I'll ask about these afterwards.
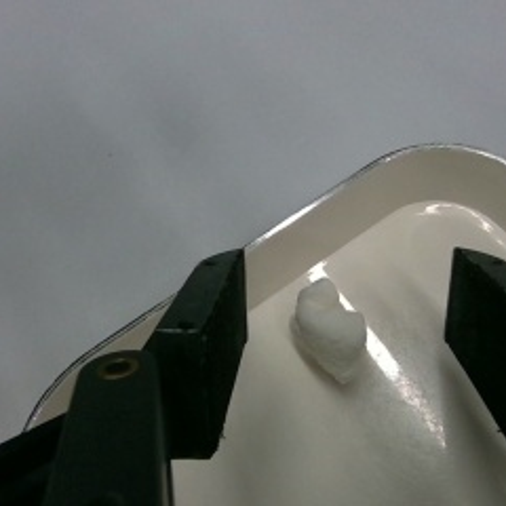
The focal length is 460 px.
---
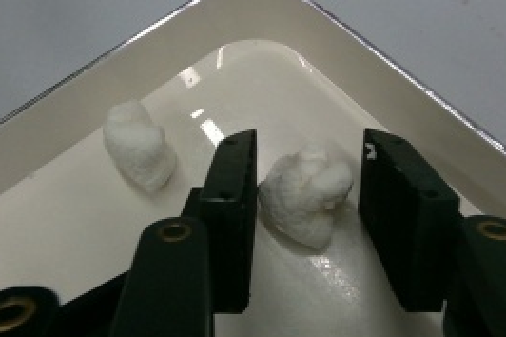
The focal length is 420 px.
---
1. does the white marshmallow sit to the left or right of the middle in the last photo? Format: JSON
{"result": "left"}
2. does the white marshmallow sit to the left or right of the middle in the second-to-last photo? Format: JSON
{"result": "right"}
